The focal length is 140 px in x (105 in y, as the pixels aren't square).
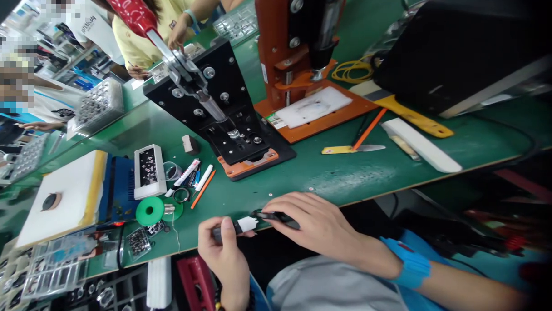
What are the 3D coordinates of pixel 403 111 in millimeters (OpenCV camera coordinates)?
(199, -99, 340)

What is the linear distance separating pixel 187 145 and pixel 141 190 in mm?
199

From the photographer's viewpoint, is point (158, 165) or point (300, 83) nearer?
point (300, 83)

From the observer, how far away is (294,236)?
0.23 meters

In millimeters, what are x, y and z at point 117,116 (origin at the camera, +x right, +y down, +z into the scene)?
(-720, -252, 459)

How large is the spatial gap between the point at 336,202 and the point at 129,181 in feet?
1.52

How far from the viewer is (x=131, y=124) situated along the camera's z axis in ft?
1.46

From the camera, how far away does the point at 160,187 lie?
0.28 m

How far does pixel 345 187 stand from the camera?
295 millimetres

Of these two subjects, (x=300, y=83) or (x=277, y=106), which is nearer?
(x=300, y=83)

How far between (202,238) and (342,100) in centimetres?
40.3

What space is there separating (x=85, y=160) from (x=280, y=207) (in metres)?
0.45

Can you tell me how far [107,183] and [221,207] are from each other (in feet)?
0.89

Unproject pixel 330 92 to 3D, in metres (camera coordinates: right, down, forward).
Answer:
(0.096, -0.163, 0.340)

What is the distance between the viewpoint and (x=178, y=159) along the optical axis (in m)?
0.34

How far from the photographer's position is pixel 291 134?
32.3cm

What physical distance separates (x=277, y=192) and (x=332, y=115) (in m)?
0.22

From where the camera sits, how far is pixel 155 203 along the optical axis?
0.728 feet

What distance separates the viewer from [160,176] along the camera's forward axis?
0.966ft

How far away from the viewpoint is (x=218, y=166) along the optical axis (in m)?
0.32
